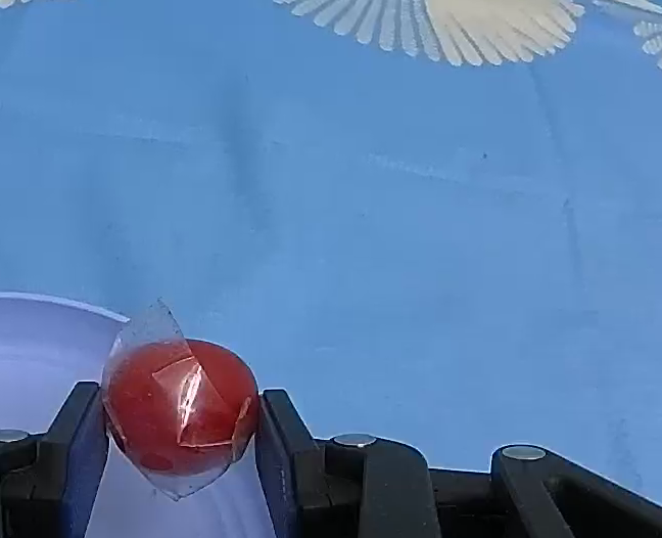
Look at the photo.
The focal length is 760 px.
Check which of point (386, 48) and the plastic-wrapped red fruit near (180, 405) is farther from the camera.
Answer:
point (386, 48)
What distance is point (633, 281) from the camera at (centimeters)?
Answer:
37.0 centimeters
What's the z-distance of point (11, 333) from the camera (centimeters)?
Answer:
26.3 centimeters
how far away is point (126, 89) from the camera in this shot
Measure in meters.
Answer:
0.394 meters
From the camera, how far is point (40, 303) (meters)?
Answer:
0.264 meters
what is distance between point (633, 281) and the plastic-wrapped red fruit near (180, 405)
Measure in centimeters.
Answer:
29.4 centimeters
